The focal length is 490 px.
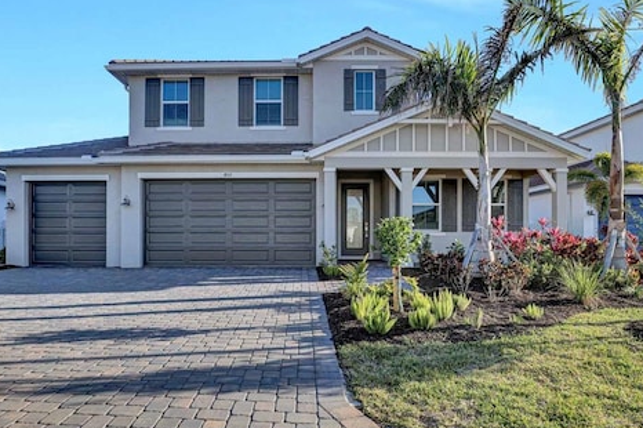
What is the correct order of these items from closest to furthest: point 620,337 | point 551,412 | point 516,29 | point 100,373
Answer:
point 551,412, point 100,373, point 620,337, point 516,29

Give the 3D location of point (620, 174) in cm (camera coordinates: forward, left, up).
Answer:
(941, -559, 73)

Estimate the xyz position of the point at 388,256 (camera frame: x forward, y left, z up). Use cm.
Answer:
(724, -98, -63)

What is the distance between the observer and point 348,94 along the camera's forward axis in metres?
15.4

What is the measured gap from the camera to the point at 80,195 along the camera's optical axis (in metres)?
14.3

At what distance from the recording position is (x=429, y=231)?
48.0 feet

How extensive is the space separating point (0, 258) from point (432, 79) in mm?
13680

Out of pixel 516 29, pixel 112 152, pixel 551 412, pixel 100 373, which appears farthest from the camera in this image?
pixel 112 152

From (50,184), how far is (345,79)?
31.2 ft

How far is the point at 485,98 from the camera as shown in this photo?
32.0ft

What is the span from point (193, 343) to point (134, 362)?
0.90 metres

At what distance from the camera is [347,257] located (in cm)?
1577

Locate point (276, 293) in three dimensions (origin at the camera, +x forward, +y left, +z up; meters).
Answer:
(9.47, 0.89, -1.56)

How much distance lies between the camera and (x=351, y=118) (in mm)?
15341

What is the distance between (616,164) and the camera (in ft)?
31.0

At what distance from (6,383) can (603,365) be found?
18.3ft

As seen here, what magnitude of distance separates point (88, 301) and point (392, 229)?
219 inches

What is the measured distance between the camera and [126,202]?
13686 millimetres

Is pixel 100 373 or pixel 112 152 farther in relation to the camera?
pixel 112 152

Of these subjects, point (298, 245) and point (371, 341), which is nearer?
point (371, 341)

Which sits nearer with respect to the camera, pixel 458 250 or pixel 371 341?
pixel 371 341

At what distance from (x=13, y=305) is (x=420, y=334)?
6856 millimetres

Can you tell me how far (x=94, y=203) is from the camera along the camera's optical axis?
46.7 ft
